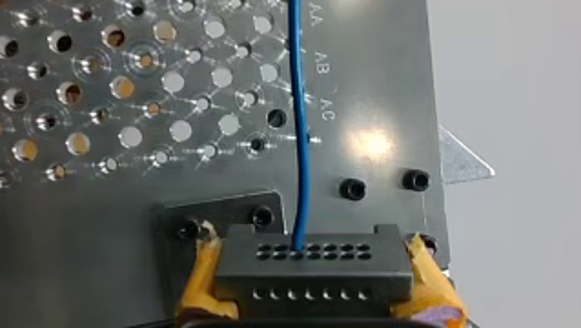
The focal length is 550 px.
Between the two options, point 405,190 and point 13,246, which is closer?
point 13,246

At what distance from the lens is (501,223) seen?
11.28 inches

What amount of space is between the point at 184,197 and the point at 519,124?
17.1cm

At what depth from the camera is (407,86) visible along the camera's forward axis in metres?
0.242

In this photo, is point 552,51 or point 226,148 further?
point 552,51

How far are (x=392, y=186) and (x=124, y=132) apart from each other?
0.117 meters

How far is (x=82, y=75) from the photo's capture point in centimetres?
22.1

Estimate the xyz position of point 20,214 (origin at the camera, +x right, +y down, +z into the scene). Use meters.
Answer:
(-0.107, 0.020, 0.221)

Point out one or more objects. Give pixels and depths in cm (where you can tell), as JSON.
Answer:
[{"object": "dark grey connector", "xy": [308, 268]}, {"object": "small screwed plate", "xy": [217, 210], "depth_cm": 22.8}]

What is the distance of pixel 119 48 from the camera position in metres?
0.222

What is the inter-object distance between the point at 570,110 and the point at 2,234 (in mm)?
271

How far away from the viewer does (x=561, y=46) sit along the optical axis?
0.275 m

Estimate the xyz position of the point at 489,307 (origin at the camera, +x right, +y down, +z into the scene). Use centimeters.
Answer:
(10.9, 7.9, 29.7)

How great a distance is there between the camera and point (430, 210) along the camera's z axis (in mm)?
247

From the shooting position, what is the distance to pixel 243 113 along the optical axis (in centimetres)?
23.1

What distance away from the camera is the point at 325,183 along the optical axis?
9.41 inches

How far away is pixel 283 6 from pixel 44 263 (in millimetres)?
143

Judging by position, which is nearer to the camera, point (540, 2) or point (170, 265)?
point (170, 265)
